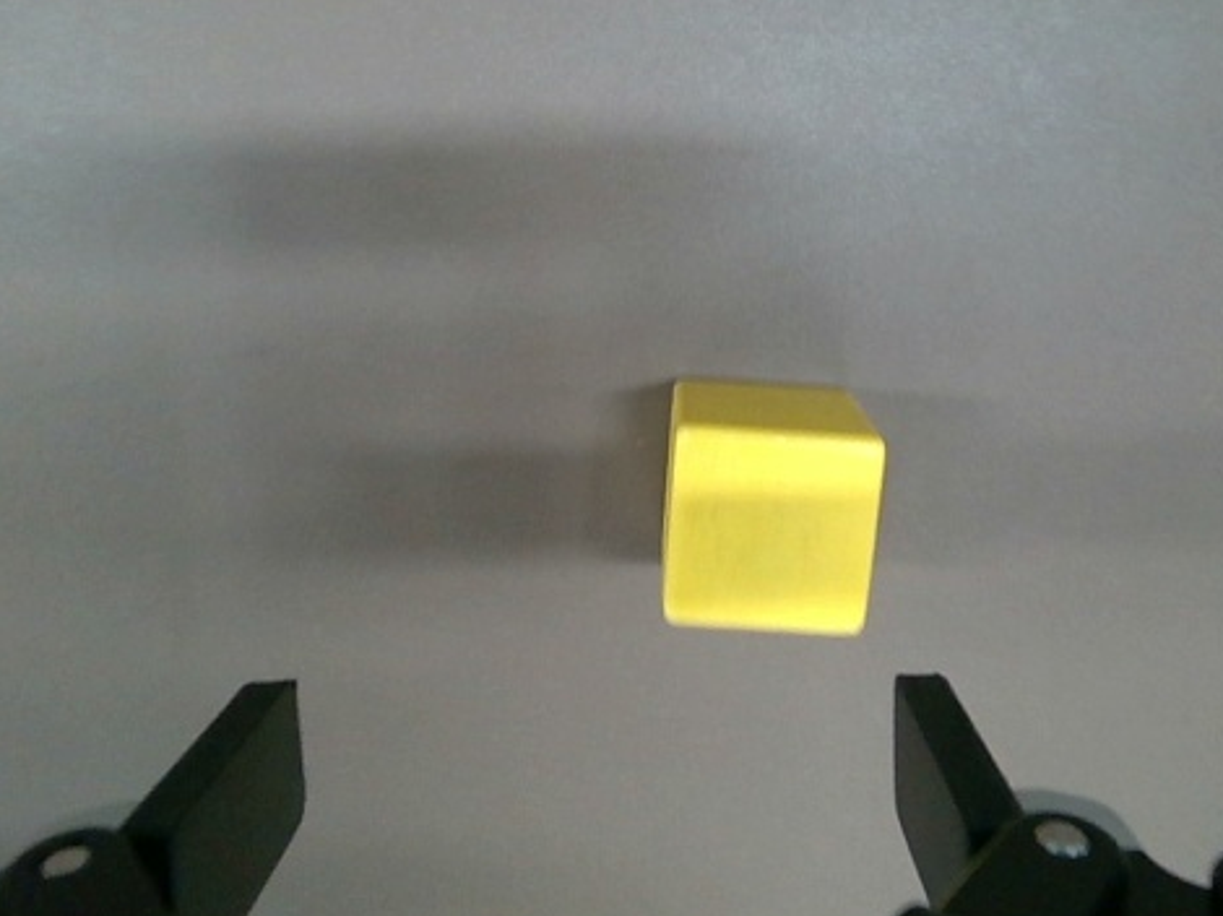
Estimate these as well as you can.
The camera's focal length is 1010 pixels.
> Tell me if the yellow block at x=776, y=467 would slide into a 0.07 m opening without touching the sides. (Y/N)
Y
